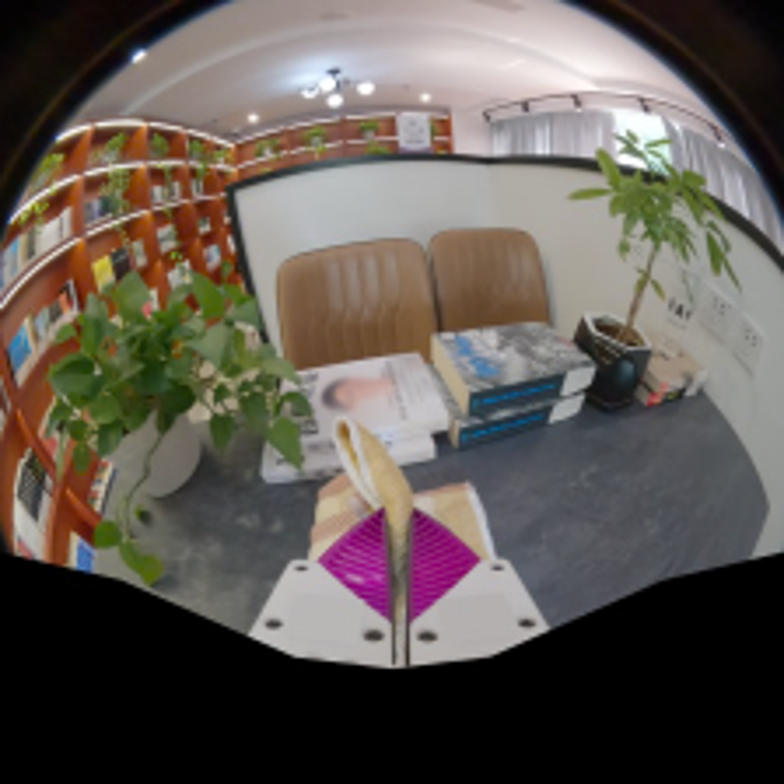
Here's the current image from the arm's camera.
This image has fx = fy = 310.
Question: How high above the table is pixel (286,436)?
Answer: about 7.4 centimetres

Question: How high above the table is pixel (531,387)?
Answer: about 7.1 centimetres

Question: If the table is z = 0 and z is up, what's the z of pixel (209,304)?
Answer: about 21.2 centimetres

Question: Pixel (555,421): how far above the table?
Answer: about 0.0 centimetres

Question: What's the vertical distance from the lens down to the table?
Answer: about 30.8 centimetres

